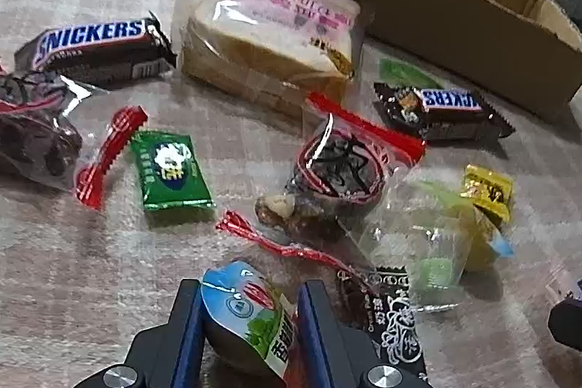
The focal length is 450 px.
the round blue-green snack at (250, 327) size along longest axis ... 3.1 cm
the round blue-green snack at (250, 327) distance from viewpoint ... 10.5 cm
